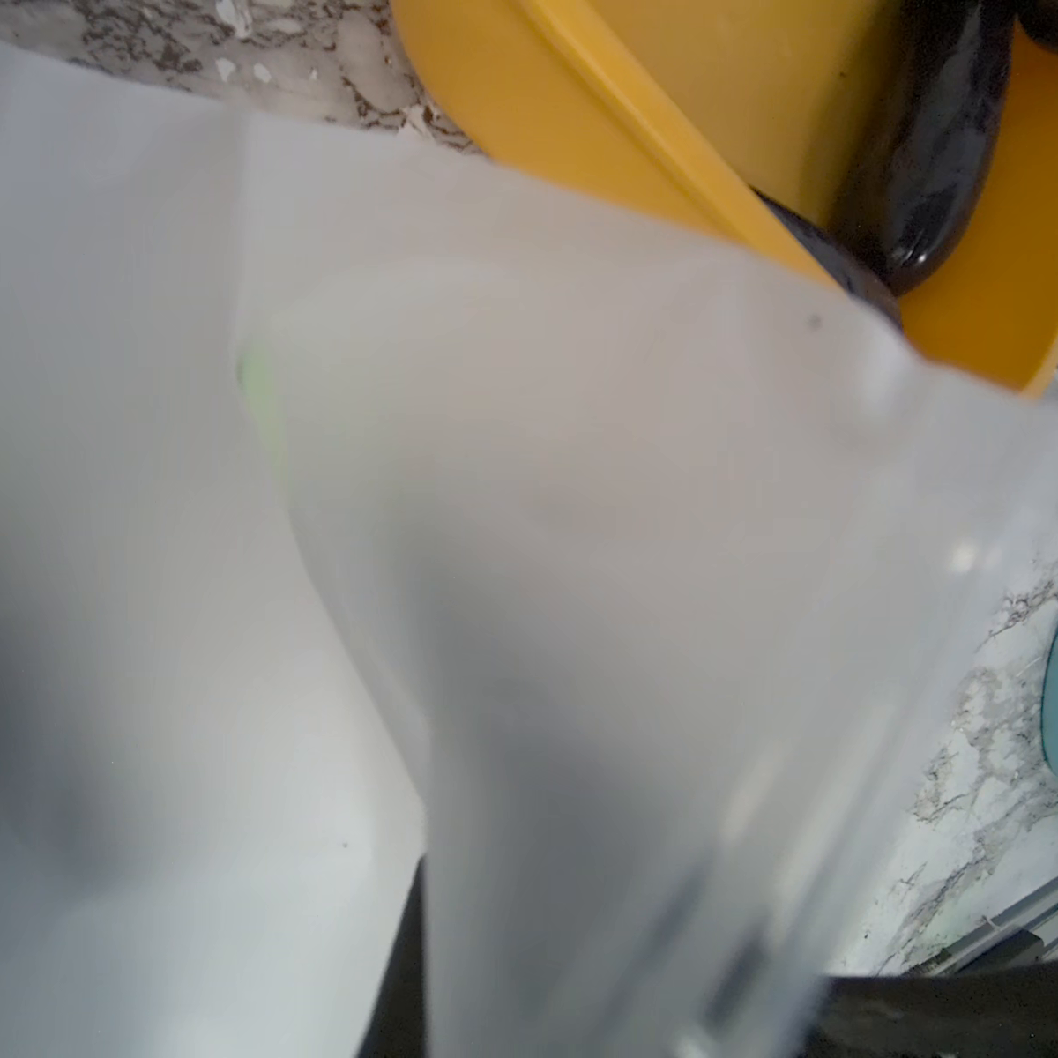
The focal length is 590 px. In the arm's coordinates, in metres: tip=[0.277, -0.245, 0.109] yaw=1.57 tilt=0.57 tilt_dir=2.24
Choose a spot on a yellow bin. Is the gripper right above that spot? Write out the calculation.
Yellow bin: pixel (660, 104)
Spot straight below the gripper: (303, 682)
Gap right in the image ~ 0.062 m
Gap up in the image ~ 0.130 m
Image right, in the arm's axes = (cos(yaw), sin(yaw)) = (cos(1.57), sin(1.57)) = (0.001, 1.000)
Image up, in the arm's axes = (-sin(yaw), cos(yaw)) = (-1.000, 0.001)
Move = gap right * image right + gap up * image up = 0.062 * (0.001, 1.000) + 0.130 * (-1.000, 0.001) = (-0.130, 0.062) m
New position = tip + move = (0.277, -0.245) + (-0.130, 0.062) = (0.147, -0.183) m
Distance to move = sqrt((-0.130)**2 + 0.062**2) = 0.144 m
Lined up (within 0.02 m)? 0.144 >= 0.02, so no
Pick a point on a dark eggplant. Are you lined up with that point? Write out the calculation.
Dark eggplant: pixel (920, 174)
Spot straight below the gripper: (303, 682)
Gap right in the image ~ 0.212 m
Gap up in the image ~ 0.154 m
Image right, in the arm's axes = (cos(yaw), sin(yaw)) = (cos(1.57), sin(1.57)) = (0.001, 1.000)
Image up, in the arm's axes = (-sin(yaw), cos(yaw)) = (-1.000, 0.001)
Move = gap right * image right + gap up * image up = 0.212 * (0.001, 1.000) + 0.154 * (-1.000, 0.001) = (-0.154, 0.212) m
New position = tip + move = (0.277, -0.245) + (-0.154, 0.212) = (0.123, -0.033) m
Distance to move = sqrt((-0.154)**2 + 0.212**2) = 0.262 m
Lined up (within 0.02 m)? 0.262 >= 0.02, so no
